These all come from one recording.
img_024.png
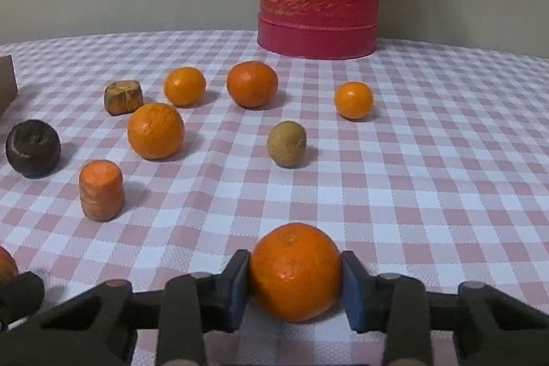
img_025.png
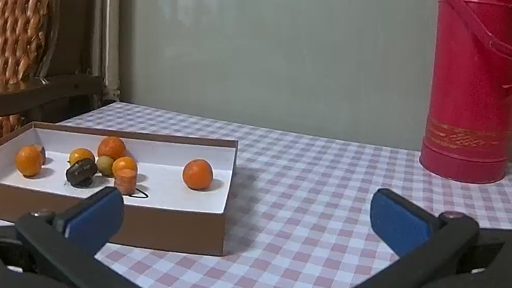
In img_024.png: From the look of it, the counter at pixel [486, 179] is 23.9 cm from the camera.
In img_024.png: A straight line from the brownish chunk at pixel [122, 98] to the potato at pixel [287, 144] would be 15.6 cm long.
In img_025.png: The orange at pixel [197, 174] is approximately 3.8 cm in width.
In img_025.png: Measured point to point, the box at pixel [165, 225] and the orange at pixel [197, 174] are 13.3 cm apart.
